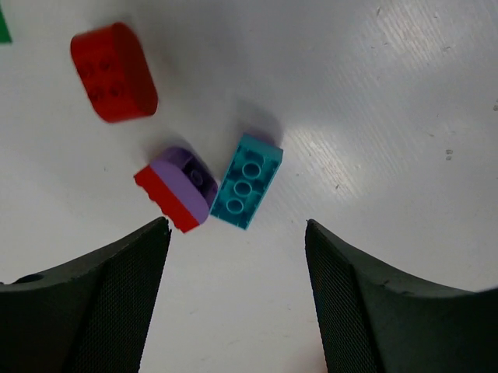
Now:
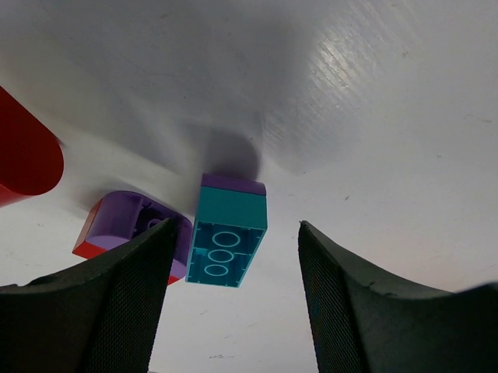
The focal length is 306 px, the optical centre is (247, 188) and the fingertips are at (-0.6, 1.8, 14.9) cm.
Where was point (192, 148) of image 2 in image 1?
[237, 117]
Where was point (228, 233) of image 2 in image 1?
[252, 166]
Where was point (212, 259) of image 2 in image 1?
[235, 191]
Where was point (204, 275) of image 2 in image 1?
[224, 210]
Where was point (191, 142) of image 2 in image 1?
[237, 113]
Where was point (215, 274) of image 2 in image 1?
[232, 211]
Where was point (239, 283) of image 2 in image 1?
[248, 223]
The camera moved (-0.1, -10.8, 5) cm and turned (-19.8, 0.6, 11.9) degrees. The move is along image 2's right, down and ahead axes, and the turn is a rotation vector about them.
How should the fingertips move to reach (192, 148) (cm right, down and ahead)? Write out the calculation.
Match in image 1: (237, 117)
Lens distortion: small
With the camera's turn undone = (237, 117) rotated by (19.8, -0.6, -11.9) degrees = (203, -4)
Disparity in y = -4 - 148 = -152 px
Pixels from centre = -4 - 188 = -192 px
Depth = (focal length · move down - pixels from centre · move ahead) / disparity = (306 · (-10.8) - (-192) · 5) / (-152) = (-3304.8 - (-960)) / (-152) = -2344.8 / (-152) = 15.4 cm
Right of the camera = (x - centre x) · depth / focal length = (192 - 247) · 15.4 / 306 = -2.8 cm
Down from the camera = (y - centre y) · depth / focal length = (148 - 188) · 15.4 / 306 = -2.0 cm
Offset = (right, down, depth) - fingertips = (-2.8, -2.0, 15.4) - (-0.6, 1.8, 14.9) = (-2.2, -3.8, 0.5) cm
Between the fingers? no
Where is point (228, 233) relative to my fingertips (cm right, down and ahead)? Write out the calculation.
Match in image 1: (252, 166)
Lens distortion: small
With the camera's turn undone = (252, 166) rotated by (19.8, -0.6, -11.9) degrees = (232, 53)
Disparity in y = 53 - 233 = -180 px
Pixels from centre = 53 - 188 = -135 px
Depth = (focal length · move down - pixels from centre · move ahead) / disparity = (306 · (-10.8) - (-135) · 5) / (-180) = (-3304.8 - (-675)) / (-180) = -2629.8 / (-180) = 14.6 cm
Right of the camera = (x - centre x) · depth / focal length = (228 - 247) · 14.6 / 306 = -0.9 cm
Down from the camera = (y - centre y) · depth / focal length = (233 - 188) · 14.6 / 306 = 2.1 cm
Offset = (right, down, depth) - fingertips = (-0.9, 2.1, 14.6) - (-0.6, 1.8, 14.9) = (-0.3, 0.3, -0.3) cm
Between the fingers? yes
